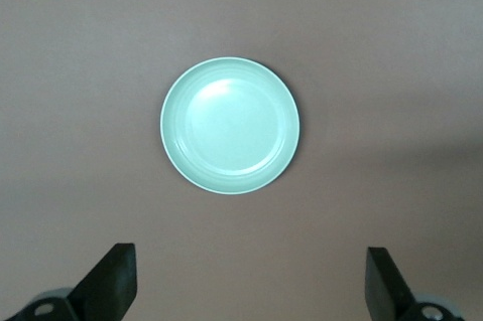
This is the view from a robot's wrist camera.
The mint plate @ [230, 125], relative to the gripper: left side or right side?
Answer: left
My hand camera: how far up or down to the mint plate @ [230, 125] from my aim (cm)?
Answer: up 1.6 cm
How far forward until the jaws are level with the mint plate @ [230, 125] (cm)?
Answer: around 41.7 cm
